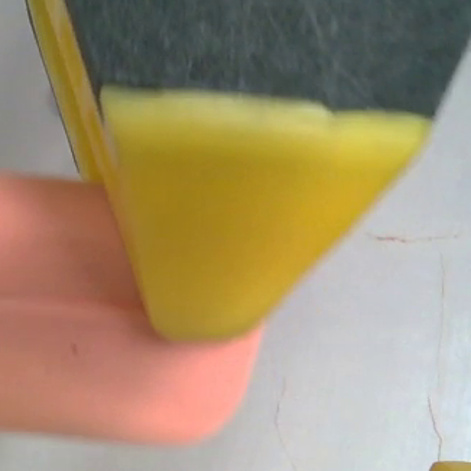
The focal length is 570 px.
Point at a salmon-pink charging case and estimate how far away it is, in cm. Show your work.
Position in the image: (25, 334)
Edges: (64, 434), (85, 184)
Size in the image = √((85 − 64)² + (434 − 184)²) = 251 px
Actual size ≈ 4.0 cm
Depth = focal length × actual size ÷ size in the image = 570 × 4.0 ÷ 251 = 9.1 cm
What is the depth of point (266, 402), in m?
0.250
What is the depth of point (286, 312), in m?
0.264
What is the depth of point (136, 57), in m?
0.052
